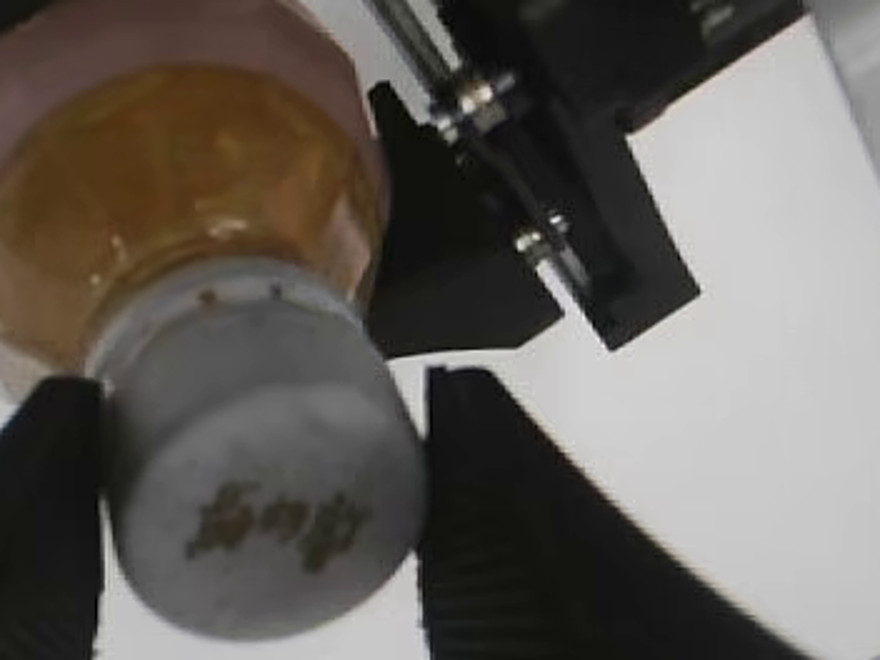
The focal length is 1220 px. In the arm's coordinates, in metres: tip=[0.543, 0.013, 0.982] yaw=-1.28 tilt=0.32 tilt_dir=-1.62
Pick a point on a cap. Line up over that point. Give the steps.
Cap: pixel (273, 501)
Where the gripper would land: (269, 472)
Offset right in the image: about -0.004 m
Offset up in the image: about 0.008 m (as if seen from straight overhead; perspective puts the point's pixel below the landing spot)
Image right, in the arm's axes = (cos(yaw), sin(yaw)) = (cos(-1.28), sin(-1.28)) = (0.287, -0.958)
Image up, in the arm's axes = (-sin(yaw), cos(yaw)) = (0.958, 0.287)
Move = offset right * image right + offset up * image up = -0.004 * (0.287, -0.958) + 0.008 * (0.958, 0.287) = (0.007, 0.006) m
Target = tip + move = (0.543, 0.013) + (0.007, 0.006) = (0.550, 0.019) m
Distance to move = sqrt(0.007^2 + 0.006^2) = 0.009 m
Lined up before moving (within 0.02 m)? 0.009 < 0.02, so yes
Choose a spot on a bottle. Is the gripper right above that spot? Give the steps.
Bottle: pixel (153, 198)
Where the gripper would land: (269, 472)
Offset right in the image: about -0.005 m
Offset up in the image: about 0.018 m
Image right, in the arm's axes = (cos(yaw), sin(yaw)) = (cos(-1.28), sin(-1.28)) = (0.287, -0.958)
Image up, in the arm's axes = (-sin(yaw), cos(yaw)) = (0.958, 0.287)
Move = offset right * image right + offset up * image up = -0.005 * (0.287, -0.958) + 0.018 * (0.958, 0.287) = (0.016, 0.010) m
Target = tip + move = (0.543, 0.013) + (0.016, 0.010) = (0.559, 0.023) m
Distance to move = sqrt(0.016^2 + 0.010^2) = 0.019 m
Lined up (within 0.02 m)? 0.019 < 0.02, so yes
